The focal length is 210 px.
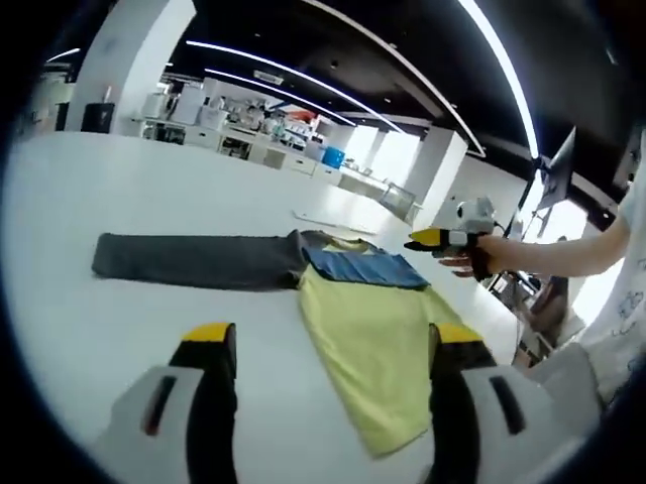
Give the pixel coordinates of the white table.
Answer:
(121, 182)

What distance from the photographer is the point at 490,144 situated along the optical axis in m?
3.37

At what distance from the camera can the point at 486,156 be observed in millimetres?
3990

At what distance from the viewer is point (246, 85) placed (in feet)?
15.72

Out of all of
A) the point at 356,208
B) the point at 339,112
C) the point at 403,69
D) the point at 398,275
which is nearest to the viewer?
the point at 398,275

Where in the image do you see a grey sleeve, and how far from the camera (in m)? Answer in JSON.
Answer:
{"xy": [192, 262], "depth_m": 0.251}

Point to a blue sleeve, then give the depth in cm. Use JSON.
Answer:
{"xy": [358, 267], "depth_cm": 43.2}

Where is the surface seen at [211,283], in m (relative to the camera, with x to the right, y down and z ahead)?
(-0.152, 0.060, 0.234)

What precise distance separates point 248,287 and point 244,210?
256 millimetres

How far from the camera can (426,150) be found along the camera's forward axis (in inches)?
165.76

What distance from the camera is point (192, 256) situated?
25.9 cm

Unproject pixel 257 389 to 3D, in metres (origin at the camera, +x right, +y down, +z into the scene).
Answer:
(-0.066, 0.138, 0.146)

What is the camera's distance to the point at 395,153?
5739 mm

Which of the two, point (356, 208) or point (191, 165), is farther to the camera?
point (356, 208)

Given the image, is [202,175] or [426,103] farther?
[426,103]

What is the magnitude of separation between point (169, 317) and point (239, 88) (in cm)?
697.8

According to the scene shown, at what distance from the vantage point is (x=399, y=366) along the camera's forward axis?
0.23 metres

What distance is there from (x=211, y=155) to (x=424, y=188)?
14.052 feet

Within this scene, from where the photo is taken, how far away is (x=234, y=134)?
208.9 centimetres

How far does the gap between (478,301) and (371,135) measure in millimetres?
6547

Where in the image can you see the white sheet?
(328, 218)
